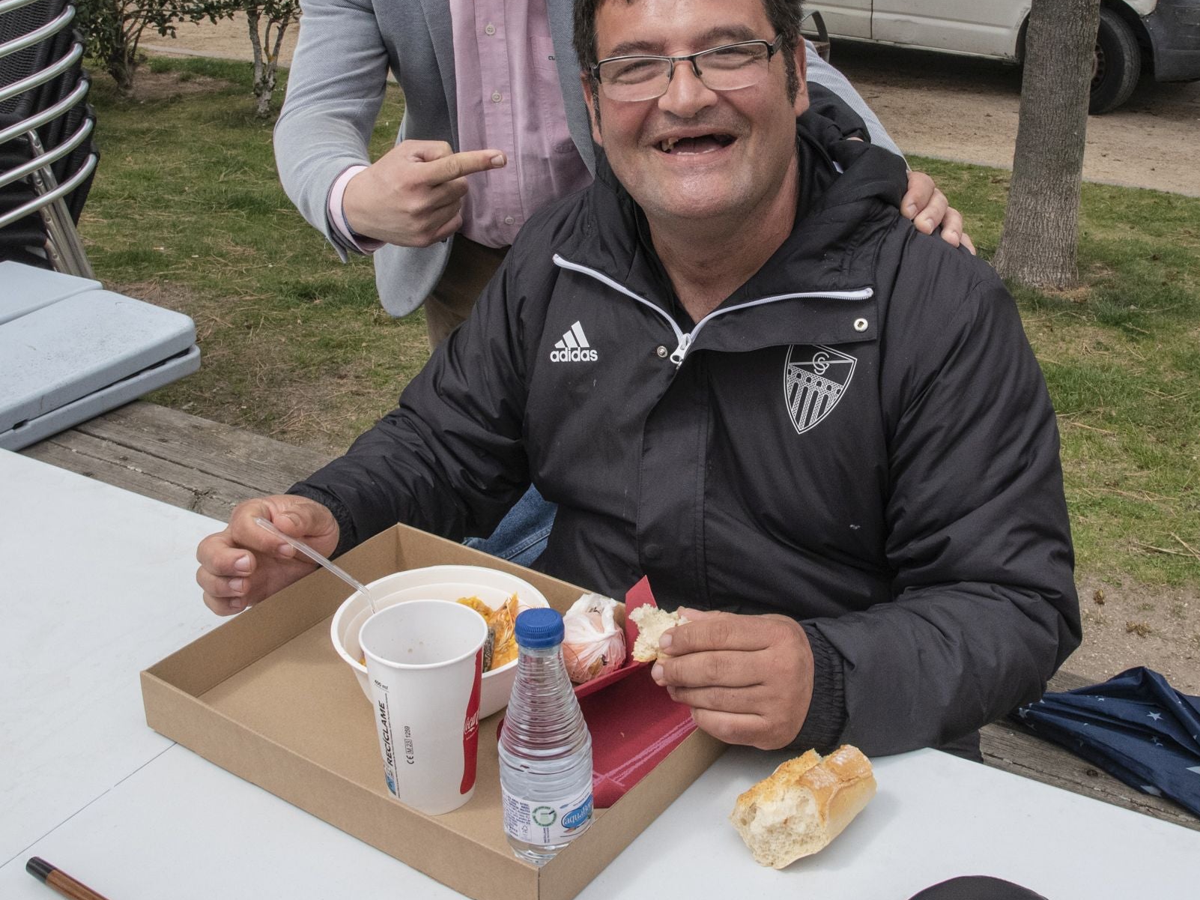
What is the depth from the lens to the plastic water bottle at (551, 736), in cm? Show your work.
Edges: (538, 608), (544, 865)
Real size across the view ≈ 23.9 cm
Apparent size = sqrt((544 - 538)^2 + (865 - 608)^2) = 257 px
Focal length ≈ 1410 px
Depth = focal length * real size / apparent size = 1410 * 23.9 / 257 = 131.1 cm
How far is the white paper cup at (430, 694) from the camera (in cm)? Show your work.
Edges: (427, 599), (427, 813)
Real size across the view ≈ 21.3 cm
Apparent size = 813 - 599 = 214 px
Depth = focal length * real size / apparent size = 1410 * 21.3 / 214 = 140.3 cm
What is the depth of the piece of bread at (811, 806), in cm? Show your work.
Edges: (747, 846), (867, 757)
Real size across the view ≈ 14.7 cm
Apparent size = sqrt((867 - 747)^2 + (846 - 757)^2) = 149 px
Depth = focal length * real size / apparent size = 1410 * 14.7 / 149 = 139.1 cm
